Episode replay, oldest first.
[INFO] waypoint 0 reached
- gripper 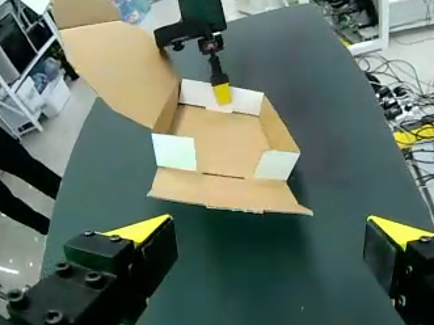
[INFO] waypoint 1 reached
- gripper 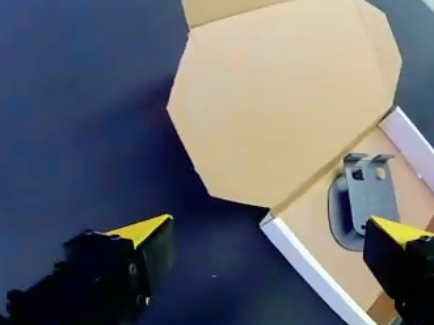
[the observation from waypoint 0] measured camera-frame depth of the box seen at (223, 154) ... 33.1 cm
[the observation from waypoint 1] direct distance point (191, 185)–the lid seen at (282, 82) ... 11.4 cm
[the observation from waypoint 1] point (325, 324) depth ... 20.5 cm
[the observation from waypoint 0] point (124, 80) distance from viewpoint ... 25.9 cm
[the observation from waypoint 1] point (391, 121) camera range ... 26.7 cm
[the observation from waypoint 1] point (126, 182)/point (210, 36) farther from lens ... Point (126, 182)
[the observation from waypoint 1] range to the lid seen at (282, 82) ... 19.0 cm
